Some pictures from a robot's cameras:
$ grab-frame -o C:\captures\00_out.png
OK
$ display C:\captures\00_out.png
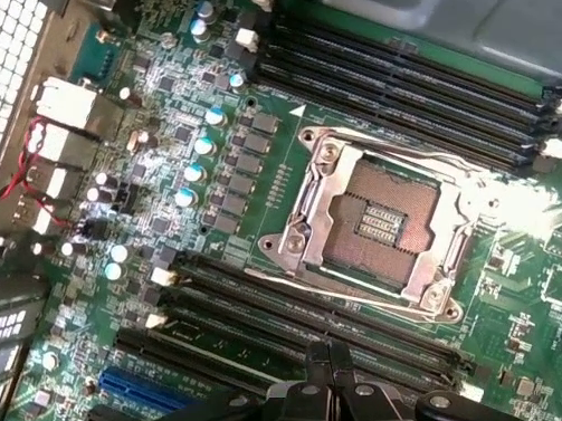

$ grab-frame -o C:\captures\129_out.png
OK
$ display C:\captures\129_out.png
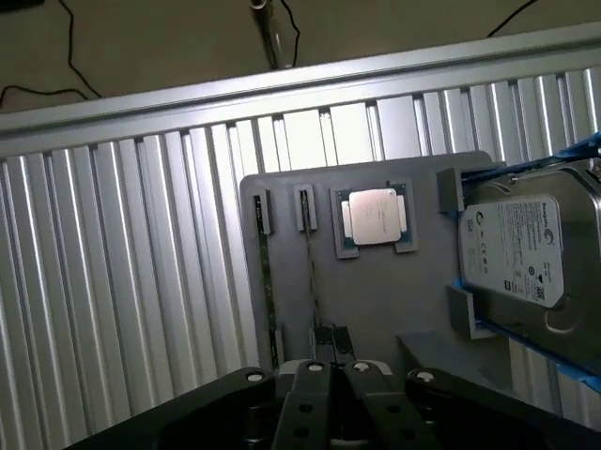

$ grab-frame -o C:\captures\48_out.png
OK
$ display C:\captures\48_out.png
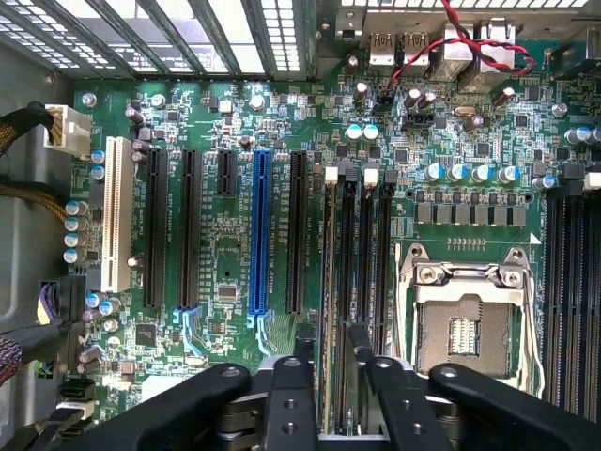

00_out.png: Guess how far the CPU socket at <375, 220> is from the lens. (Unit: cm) 20.9
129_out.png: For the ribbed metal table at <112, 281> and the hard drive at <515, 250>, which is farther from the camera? ribbed metal table
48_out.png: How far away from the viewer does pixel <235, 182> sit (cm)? 21.2
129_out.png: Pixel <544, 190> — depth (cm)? 18.7
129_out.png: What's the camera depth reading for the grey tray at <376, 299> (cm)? 30.3
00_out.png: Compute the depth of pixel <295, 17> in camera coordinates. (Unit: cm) 21.5
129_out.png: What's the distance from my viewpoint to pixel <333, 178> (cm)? 30.2
